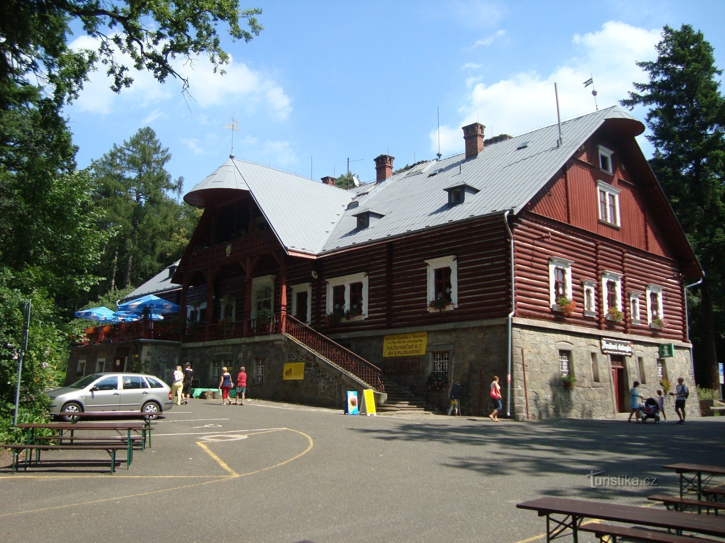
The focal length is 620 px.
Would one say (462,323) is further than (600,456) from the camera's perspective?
Yes

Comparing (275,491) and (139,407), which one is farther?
(139,407)

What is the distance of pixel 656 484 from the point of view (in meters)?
9.55

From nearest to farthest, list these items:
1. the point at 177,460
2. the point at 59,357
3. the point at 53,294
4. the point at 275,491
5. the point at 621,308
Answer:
1. the point at 275,491
2. the point at 177,460
3. the point at 59,357
4. the point at 53,294
5. the point at 621,308

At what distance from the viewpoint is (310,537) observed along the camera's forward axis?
21.7 ft

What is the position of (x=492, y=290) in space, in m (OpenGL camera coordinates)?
(4.55, -0.65, -21.72)

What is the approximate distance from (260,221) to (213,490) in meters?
23.8

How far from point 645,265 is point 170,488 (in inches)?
991

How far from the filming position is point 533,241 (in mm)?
22547

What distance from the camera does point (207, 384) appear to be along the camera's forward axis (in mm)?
30594

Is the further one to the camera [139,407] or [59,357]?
[139,407]

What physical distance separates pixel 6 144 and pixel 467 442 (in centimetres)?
1730

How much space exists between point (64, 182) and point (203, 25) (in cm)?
794

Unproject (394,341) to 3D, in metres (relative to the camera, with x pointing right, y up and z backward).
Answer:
(1.26, -2.80, -24.69)

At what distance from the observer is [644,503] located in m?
8.18

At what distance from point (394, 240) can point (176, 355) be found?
1482 centimetres

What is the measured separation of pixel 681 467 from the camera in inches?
301

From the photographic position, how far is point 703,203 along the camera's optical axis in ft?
115

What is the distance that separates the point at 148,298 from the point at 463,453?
1026 inches

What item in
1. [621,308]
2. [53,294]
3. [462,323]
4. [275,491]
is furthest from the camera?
[621,308]

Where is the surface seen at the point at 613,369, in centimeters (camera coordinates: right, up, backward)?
(1014, -394, -2503)

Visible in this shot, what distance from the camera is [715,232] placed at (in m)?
33.8

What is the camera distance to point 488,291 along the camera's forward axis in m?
21.8
